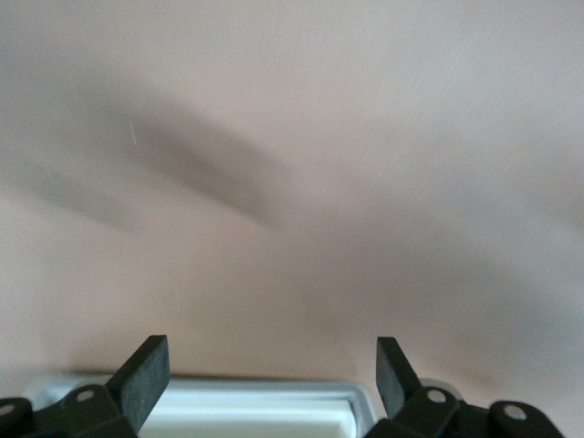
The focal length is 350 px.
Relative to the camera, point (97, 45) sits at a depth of 0.179 meters.
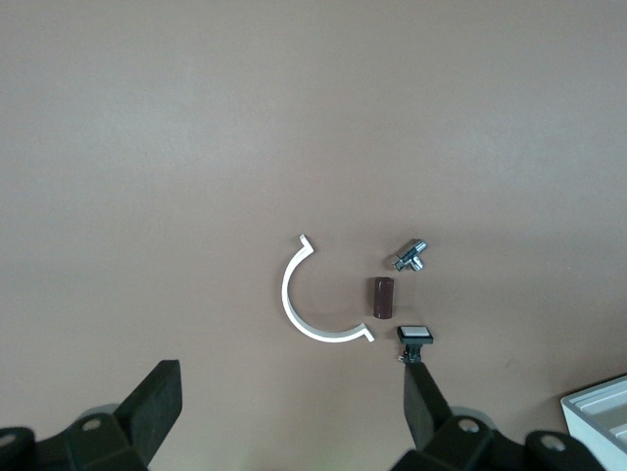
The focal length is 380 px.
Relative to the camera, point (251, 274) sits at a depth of 0.600 meters.
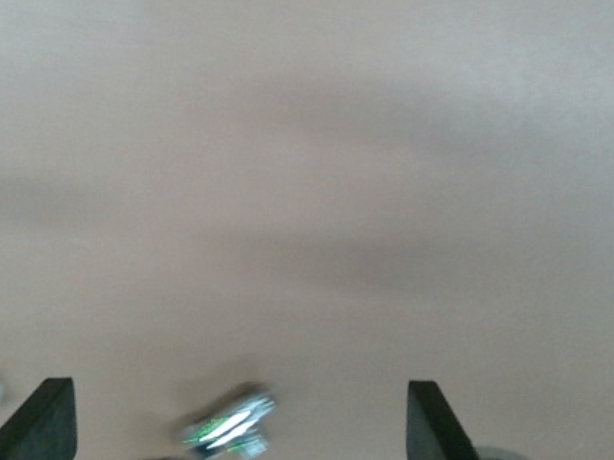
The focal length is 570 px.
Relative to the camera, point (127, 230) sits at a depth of 0.336 meters.
